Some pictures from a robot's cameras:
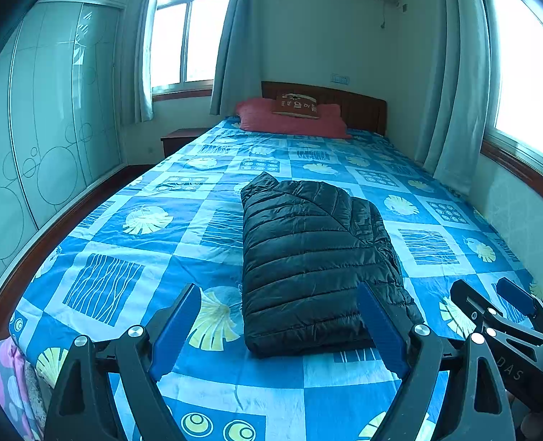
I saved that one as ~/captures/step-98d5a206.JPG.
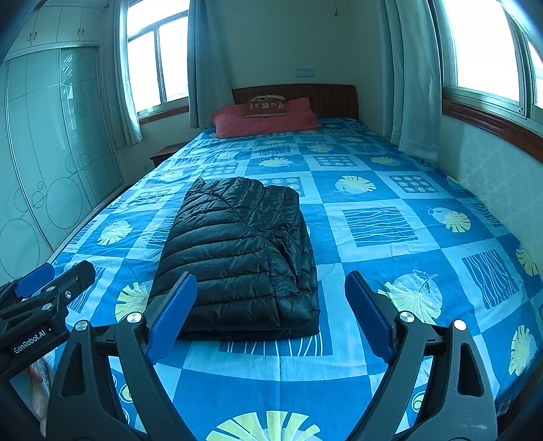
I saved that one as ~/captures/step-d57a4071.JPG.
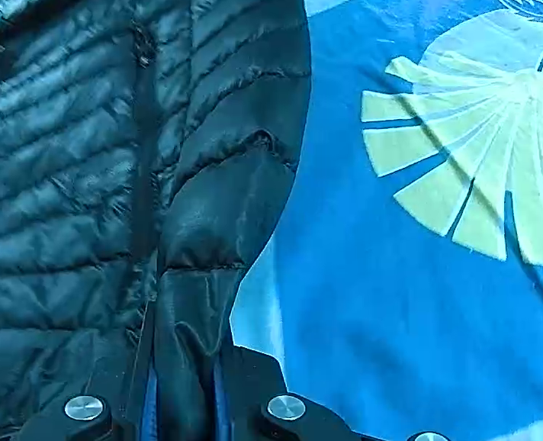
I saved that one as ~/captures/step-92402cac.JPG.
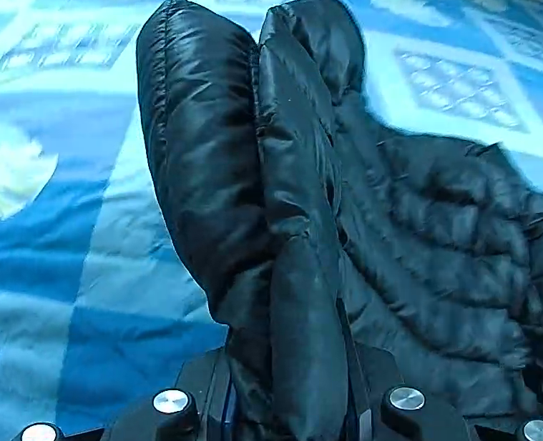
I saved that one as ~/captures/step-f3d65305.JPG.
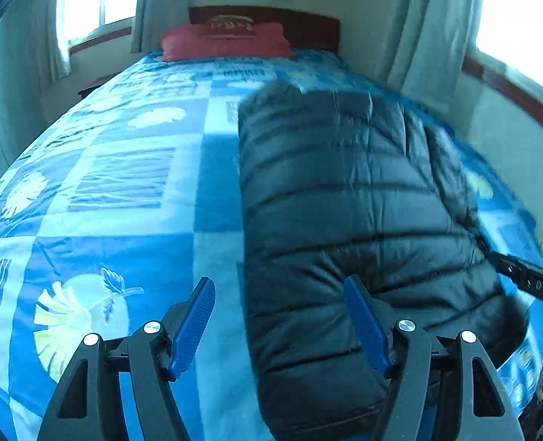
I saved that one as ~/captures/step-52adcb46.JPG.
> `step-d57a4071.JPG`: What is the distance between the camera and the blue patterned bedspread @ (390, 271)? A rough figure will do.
1ft
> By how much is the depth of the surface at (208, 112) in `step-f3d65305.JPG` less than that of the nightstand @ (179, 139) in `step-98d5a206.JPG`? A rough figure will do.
5ft
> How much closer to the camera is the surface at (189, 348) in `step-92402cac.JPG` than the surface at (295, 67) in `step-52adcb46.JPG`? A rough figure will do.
3ft
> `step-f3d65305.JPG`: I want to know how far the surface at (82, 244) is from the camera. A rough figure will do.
1ft
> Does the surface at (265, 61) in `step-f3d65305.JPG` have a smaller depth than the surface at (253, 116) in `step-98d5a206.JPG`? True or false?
true
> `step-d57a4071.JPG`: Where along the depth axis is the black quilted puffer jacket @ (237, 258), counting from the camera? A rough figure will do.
1ft
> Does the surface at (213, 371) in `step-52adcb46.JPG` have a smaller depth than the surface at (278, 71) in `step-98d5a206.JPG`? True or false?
true
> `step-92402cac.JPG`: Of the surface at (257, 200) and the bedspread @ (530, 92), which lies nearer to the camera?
the surface at (257, 200)
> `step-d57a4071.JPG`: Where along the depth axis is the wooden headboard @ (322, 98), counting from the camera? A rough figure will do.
5ft
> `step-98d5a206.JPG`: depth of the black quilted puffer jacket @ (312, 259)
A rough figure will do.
1ft
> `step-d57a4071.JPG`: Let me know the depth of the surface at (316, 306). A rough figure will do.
1ft
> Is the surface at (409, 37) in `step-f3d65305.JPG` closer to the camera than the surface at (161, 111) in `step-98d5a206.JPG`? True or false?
true
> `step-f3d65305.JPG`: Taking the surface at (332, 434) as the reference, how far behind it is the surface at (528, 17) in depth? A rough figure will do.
2ft
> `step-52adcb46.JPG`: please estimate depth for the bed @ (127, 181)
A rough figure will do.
1ft
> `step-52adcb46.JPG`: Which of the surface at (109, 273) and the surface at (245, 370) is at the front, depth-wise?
the surface at (245, 370)
